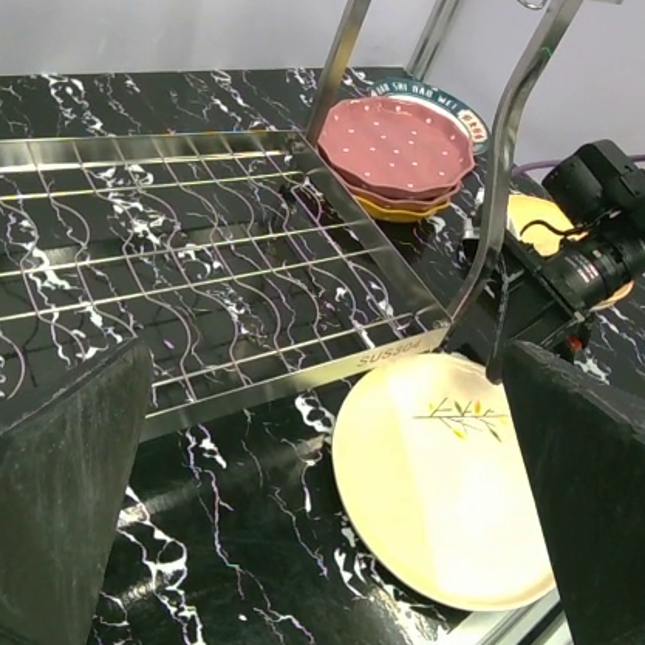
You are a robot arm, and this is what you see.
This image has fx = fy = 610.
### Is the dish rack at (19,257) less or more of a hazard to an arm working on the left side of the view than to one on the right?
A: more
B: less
A

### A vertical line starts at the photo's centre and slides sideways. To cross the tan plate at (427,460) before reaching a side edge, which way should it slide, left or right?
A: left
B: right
B

